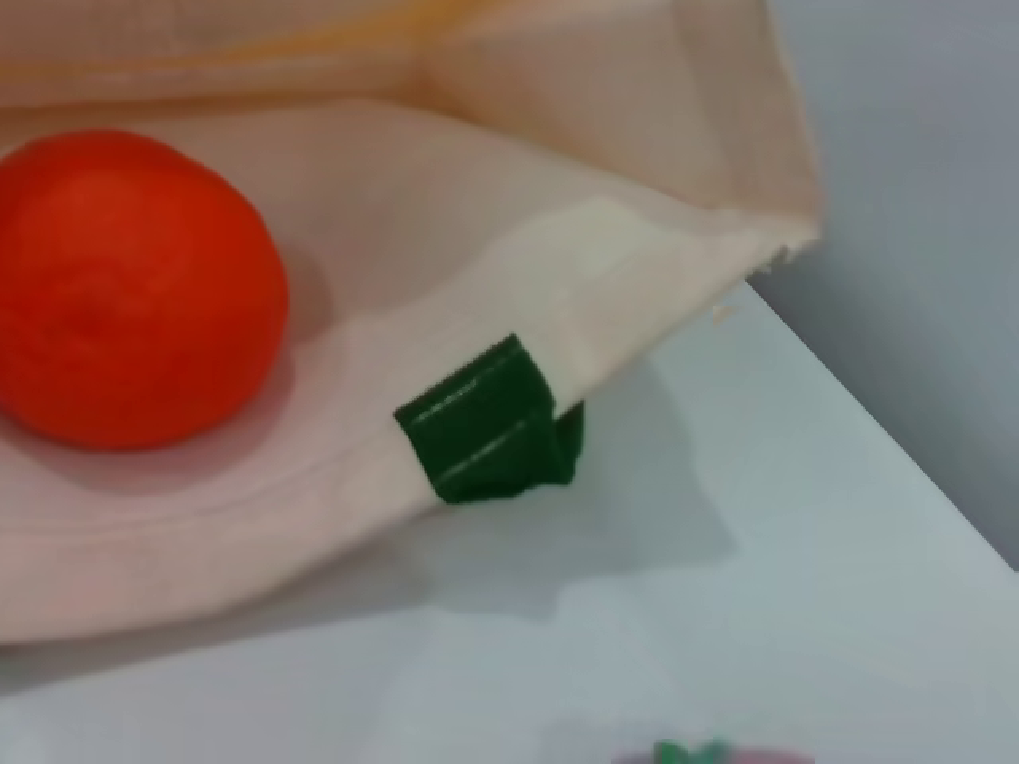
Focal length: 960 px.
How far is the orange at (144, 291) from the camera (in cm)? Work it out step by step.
True size ≈ 8.3 cm
Edge pixels: (144, 137), (144, 448)
Size in the image = 448 − 137 = 311 px
Depth = focal length × true size ÷ size in the image = 960 × 8.3 ÷ 311 = 25.6 cm
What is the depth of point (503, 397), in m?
0.191
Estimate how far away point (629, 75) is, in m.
0.271
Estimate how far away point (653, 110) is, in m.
0.271
